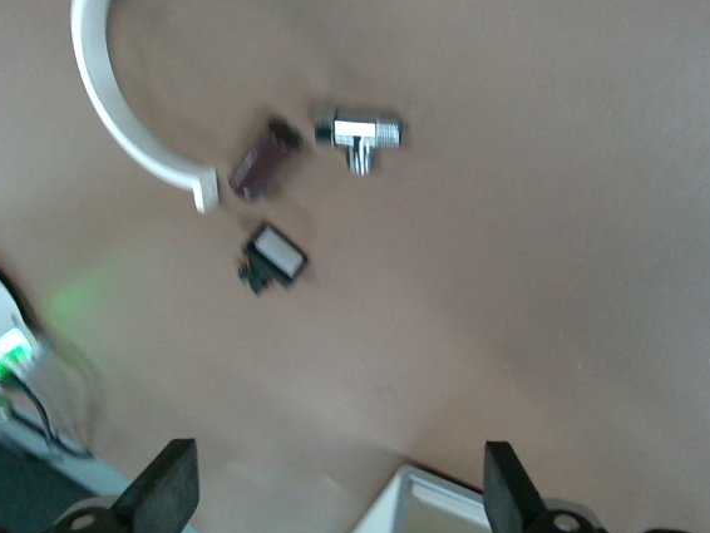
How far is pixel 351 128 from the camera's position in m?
0.327

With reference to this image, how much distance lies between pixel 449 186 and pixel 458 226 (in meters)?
0.033

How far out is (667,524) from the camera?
483 millimetres

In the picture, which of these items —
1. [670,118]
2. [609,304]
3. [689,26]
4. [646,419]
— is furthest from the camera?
[646,419]

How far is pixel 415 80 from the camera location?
0.318 meters

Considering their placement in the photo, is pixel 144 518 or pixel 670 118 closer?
pixel 144 518

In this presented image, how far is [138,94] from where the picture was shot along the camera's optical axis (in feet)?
1.242

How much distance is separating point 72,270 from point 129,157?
17.1cm

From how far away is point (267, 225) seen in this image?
0.411 meters

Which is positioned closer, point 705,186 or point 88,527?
point 88,527

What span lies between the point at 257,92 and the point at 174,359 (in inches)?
12.84

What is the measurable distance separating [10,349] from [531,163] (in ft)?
1.915

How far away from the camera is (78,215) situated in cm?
46.3

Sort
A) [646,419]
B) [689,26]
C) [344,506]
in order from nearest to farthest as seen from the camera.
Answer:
[689,26] → [646,419] → [344,506]

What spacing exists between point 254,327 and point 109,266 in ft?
0.515

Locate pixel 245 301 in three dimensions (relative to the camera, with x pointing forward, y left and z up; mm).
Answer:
(467, 105, -34)

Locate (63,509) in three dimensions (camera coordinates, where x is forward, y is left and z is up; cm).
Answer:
(77.8, 46.9, -39.2)

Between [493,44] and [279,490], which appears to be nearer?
[493,44]

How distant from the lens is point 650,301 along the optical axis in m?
0.356

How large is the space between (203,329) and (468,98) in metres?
0.345

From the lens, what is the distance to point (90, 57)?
0.354m

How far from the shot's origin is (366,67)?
0.322m

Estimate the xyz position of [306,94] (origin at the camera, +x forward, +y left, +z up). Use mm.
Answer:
(342, 33, 119)
